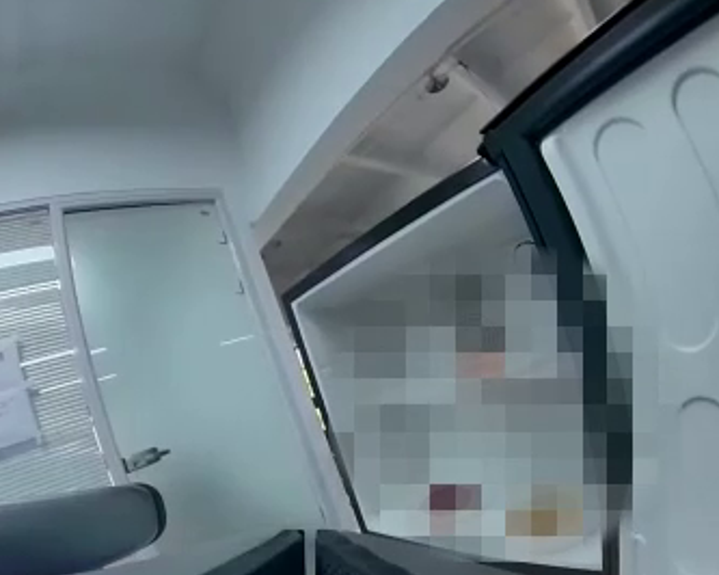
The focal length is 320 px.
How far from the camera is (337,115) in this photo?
58.74 inches

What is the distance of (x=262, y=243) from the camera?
2.242 metres

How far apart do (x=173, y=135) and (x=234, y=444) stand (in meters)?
2.017

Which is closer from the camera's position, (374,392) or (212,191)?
(374,392)

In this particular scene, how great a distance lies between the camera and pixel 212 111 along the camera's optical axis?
2.276m

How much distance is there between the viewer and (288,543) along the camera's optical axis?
0.075m

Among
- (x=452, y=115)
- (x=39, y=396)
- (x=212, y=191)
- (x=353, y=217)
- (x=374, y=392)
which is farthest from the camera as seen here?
(x=353, y=217)

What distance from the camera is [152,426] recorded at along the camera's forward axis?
3.938ft

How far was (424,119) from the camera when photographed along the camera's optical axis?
3537 millimetres

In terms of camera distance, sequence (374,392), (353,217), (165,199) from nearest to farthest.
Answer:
(374,392), (165,199), (353,217)

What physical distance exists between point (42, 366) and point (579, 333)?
1.699m

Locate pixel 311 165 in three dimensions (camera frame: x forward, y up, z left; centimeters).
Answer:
(175.7, 65.9, 23.9)

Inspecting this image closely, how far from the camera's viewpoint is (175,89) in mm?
2166

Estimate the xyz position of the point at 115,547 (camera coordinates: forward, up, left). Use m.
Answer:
(0.059, -0.074, 0.072)

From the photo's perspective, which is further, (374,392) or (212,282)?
(212,282)

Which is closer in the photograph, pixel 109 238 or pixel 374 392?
pixel 374 392

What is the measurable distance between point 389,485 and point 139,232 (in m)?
1.781

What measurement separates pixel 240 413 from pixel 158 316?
0.663 m

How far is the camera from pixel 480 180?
0.317 m

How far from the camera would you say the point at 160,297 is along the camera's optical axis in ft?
4.940

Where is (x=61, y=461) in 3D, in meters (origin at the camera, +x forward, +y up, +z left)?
(0.859, -0.646, 1.213)

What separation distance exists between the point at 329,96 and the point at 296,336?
1.394 m

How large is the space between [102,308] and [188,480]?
947 mm
